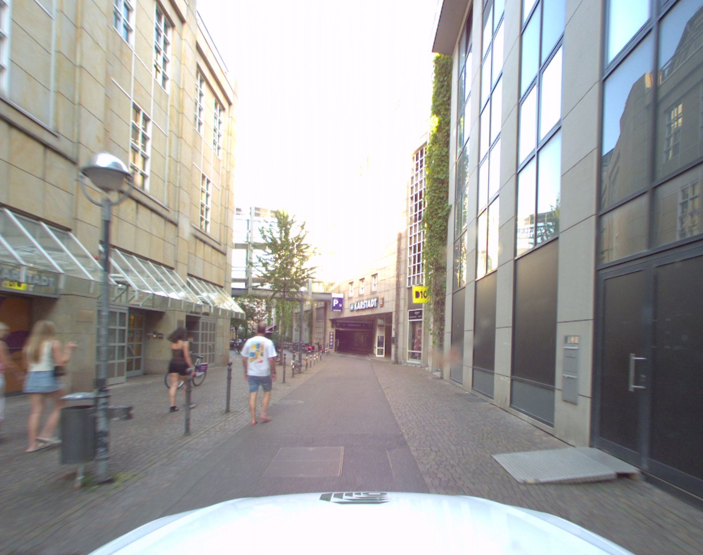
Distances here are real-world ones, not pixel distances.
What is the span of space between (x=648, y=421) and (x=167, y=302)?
14.5 meters

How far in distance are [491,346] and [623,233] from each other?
4.67 m

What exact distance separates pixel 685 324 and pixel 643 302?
686 mm

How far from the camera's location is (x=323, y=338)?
129 feet

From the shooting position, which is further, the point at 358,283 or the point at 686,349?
the point at 358,283

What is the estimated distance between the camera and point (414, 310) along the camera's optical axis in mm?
24163

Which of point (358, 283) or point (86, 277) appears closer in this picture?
point (86, 277)

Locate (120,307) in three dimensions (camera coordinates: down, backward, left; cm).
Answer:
(91, -1206, 683)

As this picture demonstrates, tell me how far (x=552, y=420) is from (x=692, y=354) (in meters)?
2.92

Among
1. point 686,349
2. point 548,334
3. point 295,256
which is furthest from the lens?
point 295,256

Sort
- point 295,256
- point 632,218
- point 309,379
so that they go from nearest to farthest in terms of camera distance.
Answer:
point 632,218 < point 309,379 < point 295,256

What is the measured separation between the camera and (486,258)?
414 inches

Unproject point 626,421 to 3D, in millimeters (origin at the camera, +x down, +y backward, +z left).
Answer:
(1609, -4505, -3117)

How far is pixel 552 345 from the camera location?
6.52 metres

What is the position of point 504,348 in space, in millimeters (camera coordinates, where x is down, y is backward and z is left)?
(1507, -8654, -3237)

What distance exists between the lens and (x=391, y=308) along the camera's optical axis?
2647 cm

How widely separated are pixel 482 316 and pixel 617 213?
18.2 feet

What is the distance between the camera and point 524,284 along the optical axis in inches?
310

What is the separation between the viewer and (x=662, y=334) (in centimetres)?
408

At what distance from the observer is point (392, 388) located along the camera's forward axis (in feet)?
39.9

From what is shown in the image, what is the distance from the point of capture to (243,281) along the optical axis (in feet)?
117

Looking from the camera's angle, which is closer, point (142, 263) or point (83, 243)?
point (83, 243)

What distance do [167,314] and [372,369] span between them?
32.2 ft
